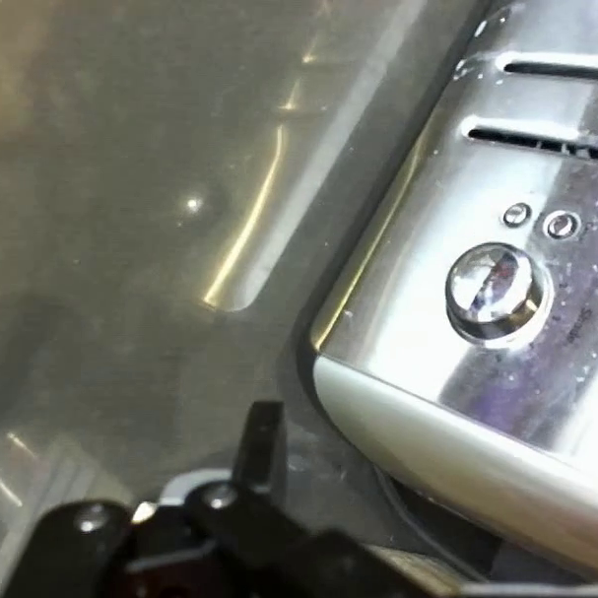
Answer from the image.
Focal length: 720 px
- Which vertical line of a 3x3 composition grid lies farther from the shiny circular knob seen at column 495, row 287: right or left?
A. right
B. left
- B.
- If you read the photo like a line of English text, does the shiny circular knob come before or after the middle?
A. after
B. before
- A.
